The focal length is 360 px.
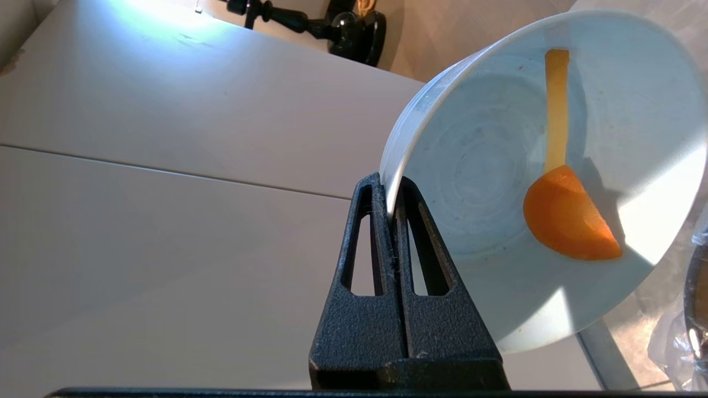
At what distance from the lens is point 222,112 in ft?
1.537

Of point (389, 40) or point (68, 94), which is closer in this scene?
point (68, 94)

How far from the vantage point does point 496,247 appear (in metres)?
0.192

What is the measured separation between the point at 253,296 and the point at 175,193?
13.6 centimetres

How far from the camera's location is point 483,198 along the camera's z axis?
0.601 feet

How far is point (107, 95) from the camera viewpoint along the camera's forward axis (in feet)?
1.359

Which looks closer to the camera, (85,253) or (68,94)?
(85,253)

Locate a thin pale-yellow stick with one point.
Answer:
[556,110]

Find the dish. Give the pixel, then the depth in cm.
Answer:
(531, 182), 17.9 cm

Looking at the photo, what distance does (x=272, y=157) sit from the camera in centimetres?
45.7

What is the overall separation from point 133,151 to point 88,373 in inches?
8.70

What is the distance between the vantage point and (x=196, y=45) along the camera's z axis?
21.10 inches

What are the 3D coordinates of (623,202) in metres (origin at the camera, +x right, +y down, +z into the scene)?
(0.124, -0.001, 0.163)

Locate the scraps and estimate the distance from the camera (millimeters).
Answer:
(569,215), 167 millimeters

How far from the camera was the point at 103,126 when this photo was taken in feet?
1.271

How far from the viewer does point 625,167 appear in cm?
15.7

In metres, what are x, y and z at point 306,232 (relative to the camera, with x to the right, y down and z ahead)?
(-0.053, 0.032, 0.409)

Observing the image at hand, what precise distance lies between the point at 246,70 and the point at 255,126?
0.125 meters

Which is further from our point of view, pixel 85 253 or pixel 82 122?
pixel 82 122
